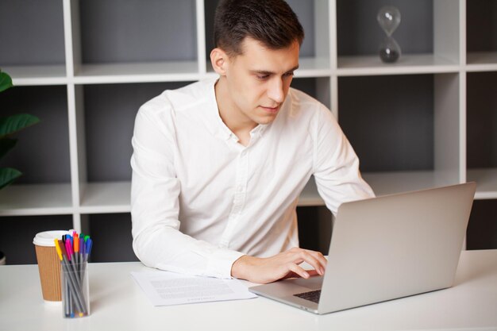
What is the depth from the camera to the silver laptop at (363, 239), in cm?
195.4
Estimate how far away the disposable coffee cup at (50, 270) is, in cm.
199.3
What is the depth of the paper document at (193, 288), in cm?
205.6
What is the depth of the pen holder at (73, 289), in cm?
193.4
